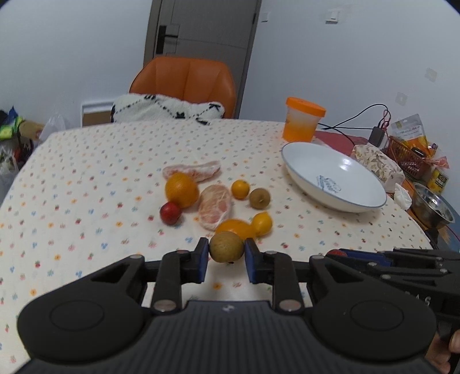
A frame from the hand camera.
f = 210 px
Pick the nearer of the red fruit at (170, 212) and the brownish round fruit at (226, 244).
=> the brownish round fruit
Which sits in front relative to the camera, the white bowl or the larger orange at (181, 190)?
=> the larger orange
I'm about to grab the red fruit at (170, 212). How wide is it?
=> 22mm
